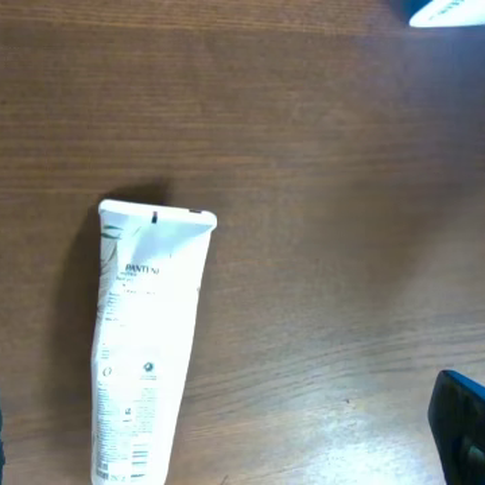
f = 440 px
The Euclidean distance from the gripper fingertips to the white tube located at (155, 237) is 0.18 metres.
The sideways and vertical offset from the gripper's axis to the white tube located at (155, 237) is 0.04 metres left and 0.04 metres down.
